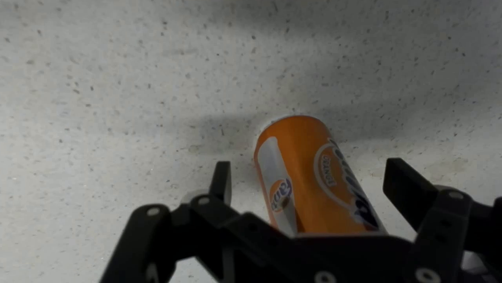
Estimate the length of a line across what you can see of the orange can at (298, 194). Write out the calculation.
True size ~ 5.4 cm
Edge pixels: (268, 212), (349, 166)
Size in pixels = sqrt((349 - 268)**2 + (212 - 166)**2) = 93 px
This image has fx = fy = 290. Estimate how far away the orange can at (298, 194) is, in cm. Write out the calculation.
Distance from the camera = focal length * true size / size in pixels = 290 * 5.4 / 93 = 16.8 cm
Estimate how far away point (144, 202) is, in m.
0.230
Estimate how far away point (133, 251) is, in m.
0.086
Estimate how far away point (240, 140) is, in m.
0.203
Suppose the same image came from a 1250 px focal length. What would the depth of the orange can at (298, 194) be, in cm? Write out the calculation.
Distance from the camera = focal length * true size / size in pixels = 1250 * 5.4 / 93 = 72.6 cm
